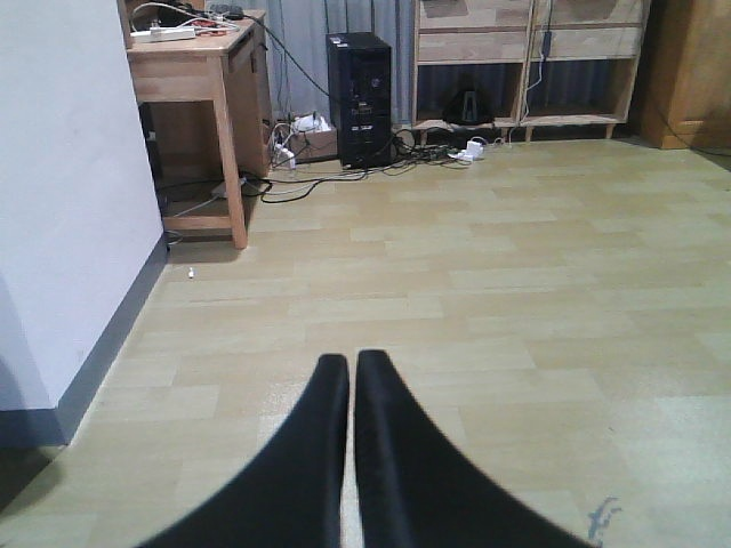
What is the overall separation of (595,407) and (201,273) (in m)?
1.33

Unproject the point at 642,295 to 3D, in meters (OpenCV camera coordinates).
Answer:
(0.920, 0.144, 1.802)

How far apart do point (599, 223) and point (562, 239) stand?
0.755 feet

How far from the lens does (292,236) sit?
2.25m

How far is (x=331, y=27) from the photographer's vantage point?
325.6cm

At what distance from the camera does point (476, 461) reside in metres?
1.23

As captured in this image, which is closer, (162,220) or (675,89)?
(162,220)

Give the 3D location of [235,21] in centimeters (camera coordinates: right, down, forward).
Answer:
(-49.9, -97.9, 241.9)

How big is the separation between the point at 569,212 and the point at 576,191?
258 millimetres

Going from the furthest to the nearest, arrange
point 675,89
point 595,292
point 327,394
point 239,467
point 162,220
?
point 675,89, point 162,220, point 595,292, point 239,467, point 327,394

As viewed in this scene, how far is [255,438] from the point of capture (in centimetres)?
131.5

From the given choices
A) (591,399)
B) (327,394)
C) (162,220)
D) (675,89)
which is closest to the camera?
(327,394)

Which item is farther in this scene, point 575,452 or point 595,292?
point 595,292

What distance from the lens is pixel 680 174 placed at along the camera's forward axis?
272.9 centimetres

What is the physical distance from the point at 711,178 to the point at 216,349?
7.855 feet

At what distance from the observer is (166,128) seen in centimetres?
273.6

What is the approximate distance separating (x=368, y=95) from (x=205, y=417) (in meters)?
1.85

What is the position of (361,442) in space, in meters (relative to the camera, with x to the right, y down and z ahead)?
(0.002, 0.035, 0.102)

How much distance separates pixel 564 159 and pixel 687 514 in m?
2.16

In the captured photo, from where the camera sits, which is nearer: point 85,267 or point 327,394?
point 327,394

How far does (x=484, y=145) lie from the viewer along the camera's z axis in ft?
10.50

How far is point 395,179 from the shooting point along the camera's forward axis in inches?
109.51

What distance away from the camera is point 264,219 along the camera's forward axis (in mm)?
2405
